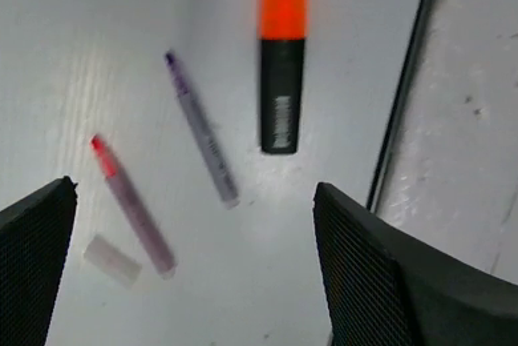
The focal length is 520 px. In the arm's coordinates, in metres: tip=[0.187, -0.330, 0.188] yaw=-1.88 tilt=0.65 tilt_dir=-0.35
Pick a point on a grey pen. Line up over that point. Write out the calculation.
Grey pen: at (189, 101)
Spot straight below the gripper: (195, 89)
Offset right in the image ≈ -0.003 m
Offset up in the image ≈ -0.007 m
Image right, in the arm's axes = (cos(yaw), sin(yaw)) = (cos(-1.88), sin(-1.88)) = (-0.304, -0.953)
Image up, in the arm's axes = (-sin(yaw), cos(yaw)) = (0.953, -0.304)
Move = offset right × image right + offset up × image up = -0.003 × (-0.304, -0.953) + (-0.007) × (0.953, -0.304) = (-0.006, 0.005) m
Goal = tip + move = (0.187, -0.330) + (-0.006, 0.005) = (0.181, -0.325) m
Length of the move = √((-0.006)² + 0.005²) = 0.008 m
Already lined up (within 0.02 m)? 0.008 < 0.02, so yes
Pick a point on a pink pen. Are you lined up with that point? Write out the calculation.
Pink pen: at (141, 221)
Spot straight below the gripper: (195, 89)
Offset right in the image ≈ -0.036 m
Offset up in the image ≈ -0.089 m
Image right, in the arm's axes = (cos(yaw), sin(yaw)) = (cos(-1.88), sin(-1.88)) = (-0.304, -0.953)
Image up, in the arm's axes = (-sin(yaw), cos(yaw)) = (0.953, -0.304)
Move = offset right × image right + offset up × image up = -0.036 × (-0.304, -0.953) + (-0.089) × (0.953, -0.304) = (-0.074, 0.061) m
Goal = tip + move = (0.187, -0.330) + (-0.074, 0.061) = (0.113, -0.269) m
Length of the move = √((-0.074)² + 0.061²) = 0.096 m
Lined up (within 0.02 m)? 0.096 ≥ 0.02, so no
